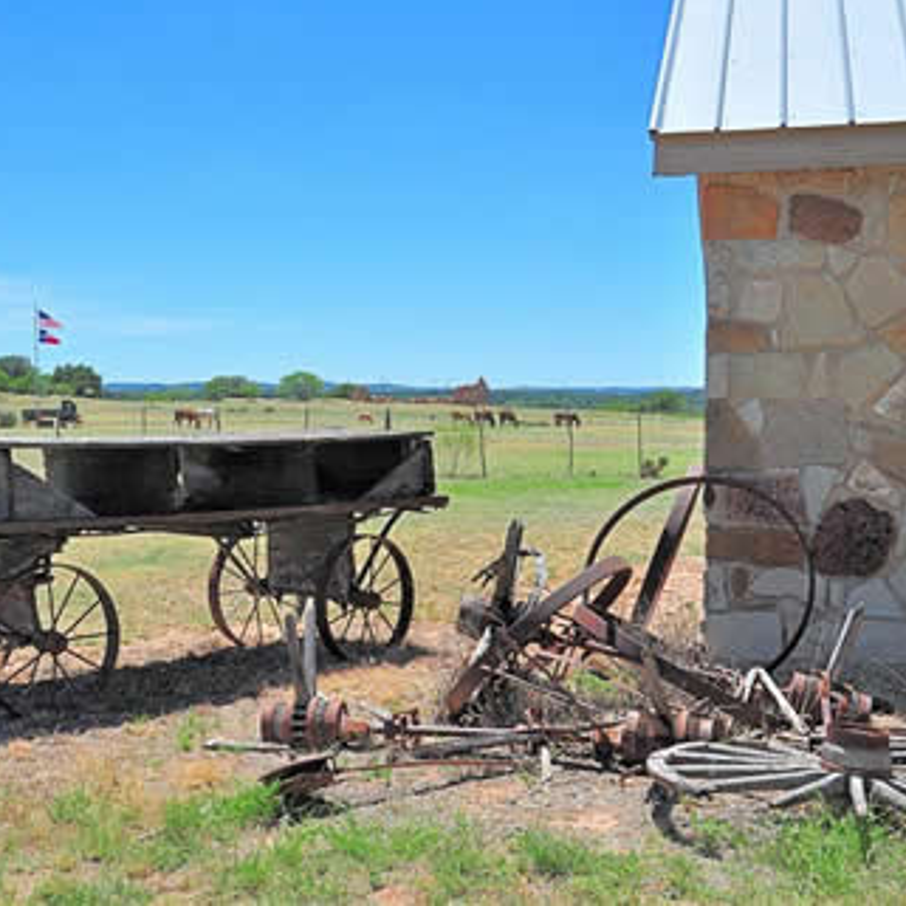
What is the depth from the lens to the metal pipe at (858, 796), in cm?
450.4
